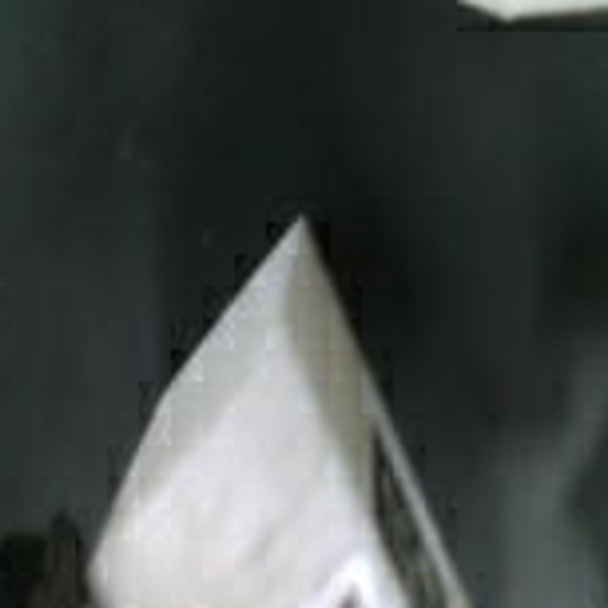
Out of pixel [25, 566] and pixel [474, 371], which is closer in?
Pixel [25, 566].

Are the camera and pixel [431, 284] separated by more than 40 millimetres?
Yes.

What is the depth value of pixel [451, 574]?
Approx. 112 millimetres.

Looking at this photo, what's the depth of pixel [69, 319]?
Approx. 110 millimetres.

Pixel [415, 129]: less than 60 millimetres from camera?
No.

